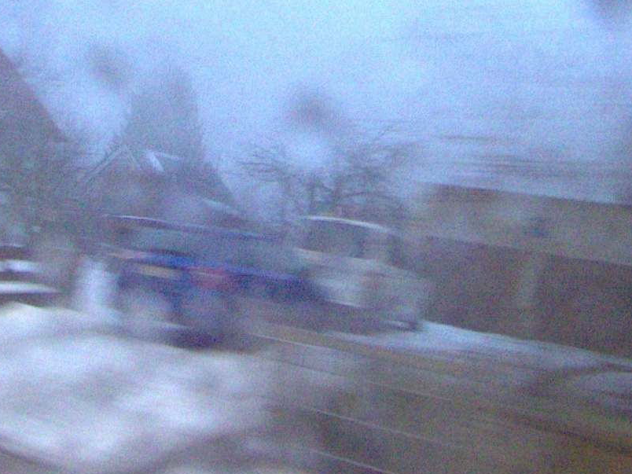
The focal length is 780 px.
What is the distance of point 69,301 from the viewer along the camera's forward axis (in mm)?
10023

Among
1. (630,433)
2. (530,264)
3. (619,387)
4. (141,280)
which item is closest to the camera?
(630,433)

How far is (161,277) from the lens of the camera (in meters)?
8.91

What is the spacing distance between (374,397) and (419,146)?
1565 millimetres

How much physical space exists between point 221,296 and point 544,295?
17.5 ft

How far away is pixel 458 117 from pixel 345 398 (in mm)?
1756

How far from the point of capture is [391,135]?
4099mm

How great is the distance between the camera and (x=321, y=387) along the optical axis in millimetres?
5006

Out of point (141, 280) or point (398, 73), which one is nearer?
point (398, 73)

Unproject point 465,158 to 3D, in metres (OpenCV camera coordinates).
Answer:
(0.84, -0.43, 4.55)

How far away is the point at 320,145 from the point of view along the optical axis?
32550mm

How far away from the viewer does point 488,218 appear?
13.8 feet

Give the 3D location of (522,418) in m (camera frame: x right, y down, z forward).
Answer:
(0.91, 0.78, 3.55)

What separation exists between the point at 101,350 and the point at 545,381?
16.7 feet

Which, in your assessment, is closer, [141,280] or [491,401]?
[491,401]

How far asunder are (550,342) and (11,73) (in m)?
10.9

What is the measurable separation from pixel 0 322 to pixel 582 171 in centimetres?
701

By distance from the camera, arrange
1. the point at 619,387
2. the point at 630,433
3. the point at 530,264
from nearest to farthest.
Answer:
1. the point at 630,433
2. the point at 619,387
3. the point at 530,264

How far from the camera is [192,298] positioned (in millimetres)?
8682

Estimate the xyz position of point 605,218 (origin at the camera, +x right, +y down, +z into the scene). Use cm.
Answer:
(148, -9, 420)

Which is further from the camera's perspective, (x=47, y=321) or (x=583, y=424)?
(x=47, y=321)

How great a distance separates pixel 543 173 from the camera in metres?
4.00

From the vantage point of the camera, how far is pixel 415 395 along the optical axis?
4.52m
